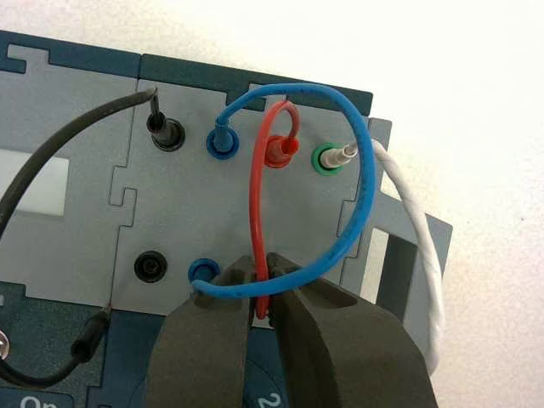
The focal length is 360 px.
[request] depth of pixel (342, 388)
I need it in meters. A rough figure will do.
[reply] I'd estimate 0.07 m.
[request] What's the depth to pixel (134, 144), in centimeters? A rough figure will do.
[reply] Depth: 15 cm.
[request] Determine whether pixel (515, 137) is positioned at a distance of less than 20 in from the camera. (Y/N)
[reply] Y.
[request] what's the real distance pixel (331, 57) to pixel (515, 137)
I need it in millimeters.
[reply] Around 140 mm.
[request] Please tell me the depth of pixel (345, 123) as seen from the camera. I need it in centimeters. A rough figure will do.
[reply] Approximately 16 cm.
